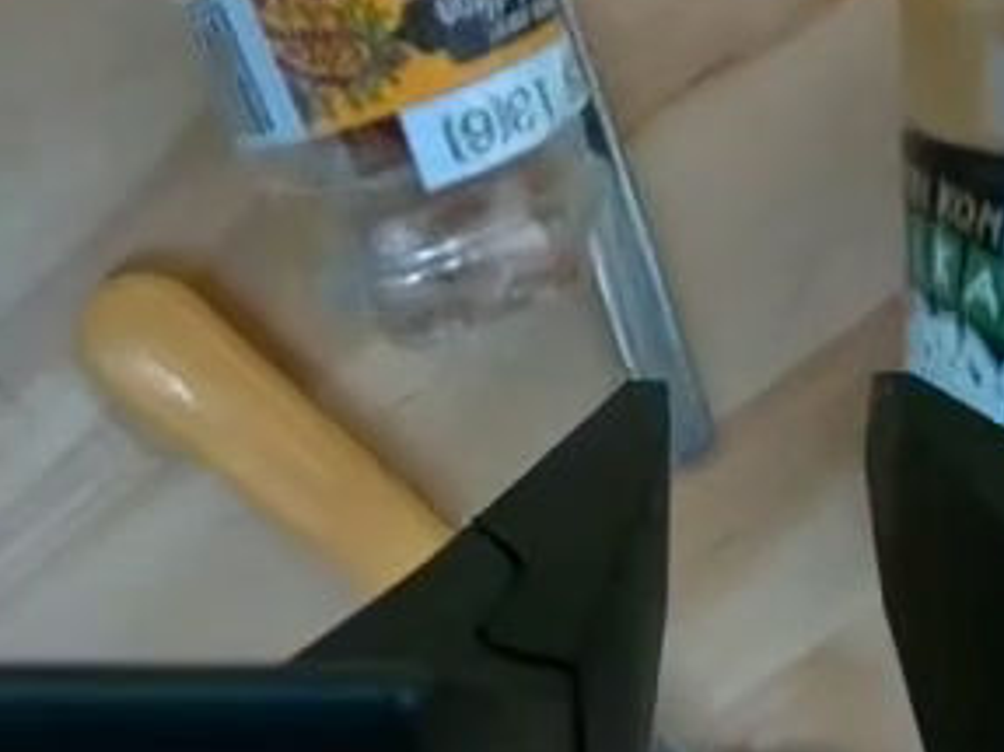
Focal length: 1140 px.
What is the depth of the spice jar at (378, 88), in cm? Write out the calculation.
True size: about 3.7 cm
Edges: (234, 140), (560, 24)
Apparent size = sqrt((560 - 234)^2 + (140 - 24)^2) = 346 px
Depth = focal length * true size / apparent size = 1140 * 3.7 / 346 = 12.2 cm
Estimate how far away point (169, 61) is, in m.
0.151
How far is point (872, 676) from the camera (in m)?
0.200
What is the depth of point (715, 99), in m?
0.164
